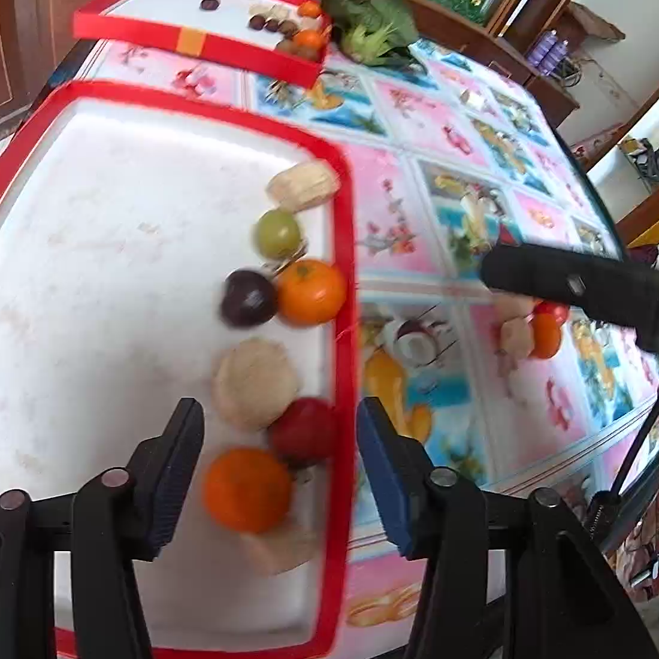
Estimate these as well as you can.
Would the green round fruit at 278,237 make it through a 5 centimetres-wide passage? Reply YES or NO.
YES
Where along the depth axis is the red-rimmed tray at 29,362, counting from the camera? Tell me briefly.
14.2 centimetres.
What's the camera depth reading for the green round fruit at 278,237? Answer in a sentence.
The camera is 19.5 centimetres from the green round fruit at 278,237.
